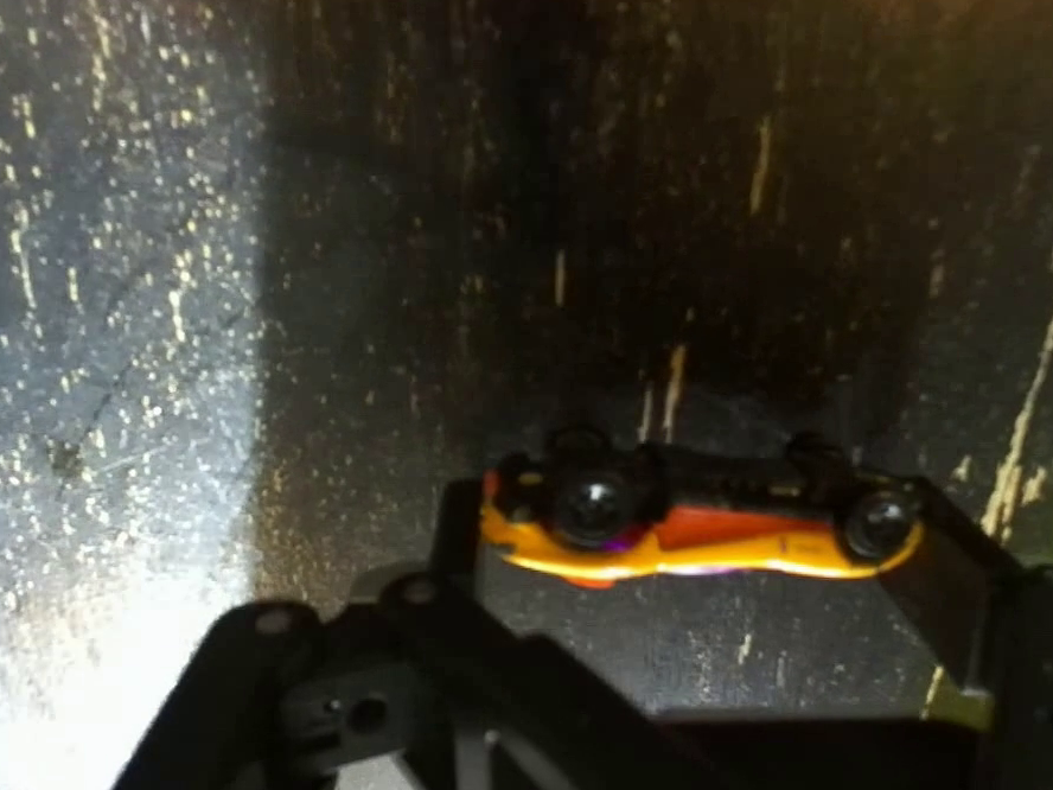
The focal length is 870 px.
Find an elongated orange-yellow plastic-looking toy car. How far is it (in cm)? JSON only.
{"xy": [607, 515], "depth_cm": 13.9}
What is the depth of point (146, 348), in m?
0.155
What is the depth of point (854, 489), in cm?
14.3
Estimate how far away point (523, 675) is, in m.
0.094
